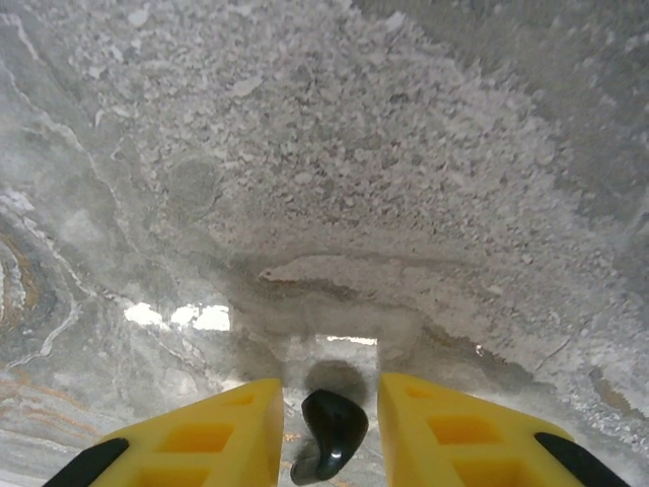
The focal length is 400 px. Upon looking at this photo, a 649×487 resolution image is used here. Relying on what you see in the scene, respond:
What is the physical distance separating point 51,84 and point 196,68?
30mm

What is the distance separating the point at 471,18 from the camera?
69mm

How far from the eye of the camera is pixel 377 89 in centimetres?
7.5

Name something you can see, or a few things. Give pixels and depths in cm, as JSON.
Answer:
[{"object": "tabletop", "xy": [335, 152], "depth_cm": 7.9}]

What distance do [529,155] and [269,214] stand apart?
54 millimetres

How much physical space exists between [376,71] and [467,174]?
27 millimetres

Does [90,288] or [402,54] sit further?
[90,288]

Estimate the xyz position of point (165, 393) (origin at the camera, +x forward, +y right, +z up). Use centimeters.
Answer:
(10.3, -4.2, -3.9)

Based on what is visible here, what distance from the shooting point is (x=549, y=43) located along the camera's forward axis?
0.070m

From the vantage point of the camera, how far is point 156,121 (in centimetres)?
7.9

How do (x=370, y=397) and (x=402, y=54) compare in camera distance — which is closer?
(x=402, y=54)

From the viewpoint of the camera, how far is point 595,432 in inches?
3.90

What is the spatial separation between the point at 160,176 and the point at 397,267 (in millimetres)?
54

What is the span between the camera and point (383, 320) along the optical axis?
0.092m

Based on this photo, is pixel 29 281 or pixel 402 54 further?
pixel 29 281

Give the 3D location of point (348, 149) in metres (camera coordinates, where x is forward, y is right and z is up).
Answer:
(0.079, 0.004, 0.019)

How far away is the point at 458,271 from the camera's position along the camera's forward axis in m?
0.086

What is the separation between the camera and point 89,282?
0.306 feet
